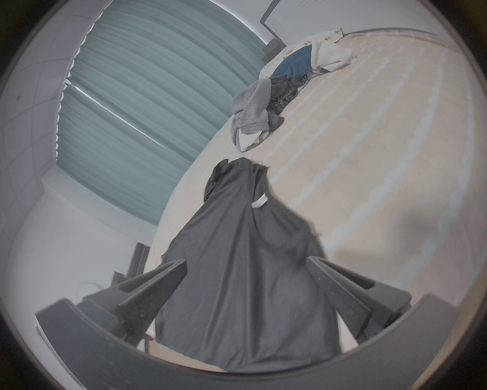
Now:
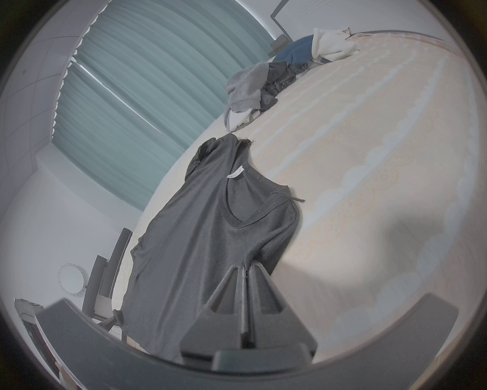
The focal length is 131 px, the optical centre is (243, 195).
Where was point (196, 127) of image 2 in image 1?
[200, 139]
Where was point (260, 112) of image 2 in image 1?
[269, 132]
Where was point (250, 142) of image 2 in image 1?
[266, 168]
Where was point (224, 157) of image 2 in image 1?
[242, 181]
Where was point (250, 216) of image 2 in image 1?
[281, 243]
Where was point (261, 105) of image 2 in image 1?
[269, 126]
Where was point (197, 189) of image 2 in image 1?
[221, 213]
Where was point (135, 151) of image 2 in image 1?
[141, 168]
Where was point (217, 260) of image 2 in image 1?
[258, 280]
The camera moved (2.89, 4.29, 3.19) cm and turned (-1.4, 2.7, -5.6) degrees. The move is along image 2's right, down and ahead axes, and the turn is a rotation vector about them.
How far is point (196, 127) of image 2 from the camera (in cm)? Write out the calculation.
Same point in image 1: (200, 139)
Lens distortion: too large to triangulate
Estimated depth ≈ 144.0 cm
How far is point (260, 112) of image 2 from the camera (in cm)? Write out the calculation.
Same point in image 1: (269, 132)
Lens distortion: too large to triangulate
Estimated depth ≈ 32.4 cm
